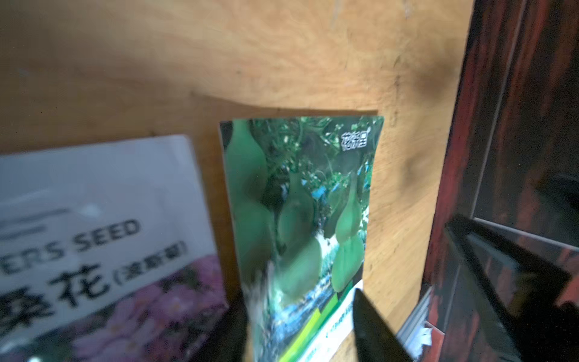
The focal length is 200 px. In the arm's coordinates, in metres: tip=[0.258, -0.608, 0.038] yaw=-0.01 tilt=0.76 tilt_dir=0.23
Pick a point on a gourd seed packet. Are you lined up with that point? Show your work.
Gourd seed packet: at (301, 204)
Where the gripper would land if lowered straight down: (281, 284)
Offset right in the picture ≈ 0.014 m
Offset up in the picture ≈ 0.037 m
Picture right, in the arm's axes = (cos(yaw), sin(yaw)) = (cos(-0.01), sin(-0.01)) = (1.000, -0.010)
Picture up, in the arm's axes = (-sin(yaw), cos(yaw)) = (0.010, 1.000)
Move = offset right * picture right + offset up * picture up = 0.014 * (1.000, -0.010) + 0.037 * (0.010, 1.000) = (0.014, 0.037) m
New position = tip + move = (0.258, -0.608) + (0.014, 0.037) = (0.272, -0.571) m
Distance to move = sqrt(0.014^2 + 0.037^2) = 0.040 m
Lined up (within 0.02 m)? 0.040 >= 0.02, so no
